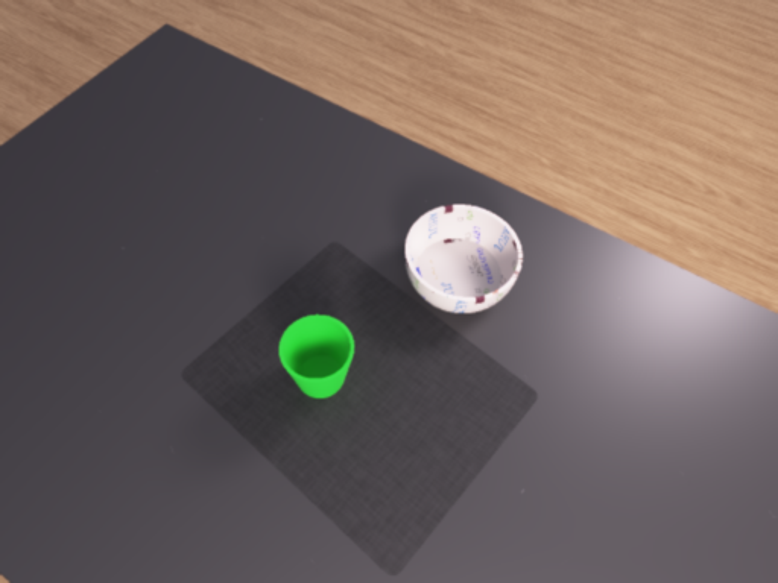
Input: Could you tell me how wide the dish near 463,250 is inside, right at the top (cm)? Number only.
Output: 14.1
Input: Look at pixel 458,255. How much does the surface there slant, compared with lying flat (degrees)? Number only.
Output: 0
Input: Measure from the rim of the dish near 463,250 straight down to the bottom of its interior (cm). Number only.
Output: 5.2
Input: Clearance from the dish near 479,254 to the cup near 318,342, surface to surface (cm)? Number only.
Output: 12.0
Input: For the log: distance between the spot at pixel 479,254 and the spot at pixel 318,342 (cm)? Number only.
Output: 26.2
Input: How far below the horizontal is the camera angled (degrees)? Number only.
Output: 58
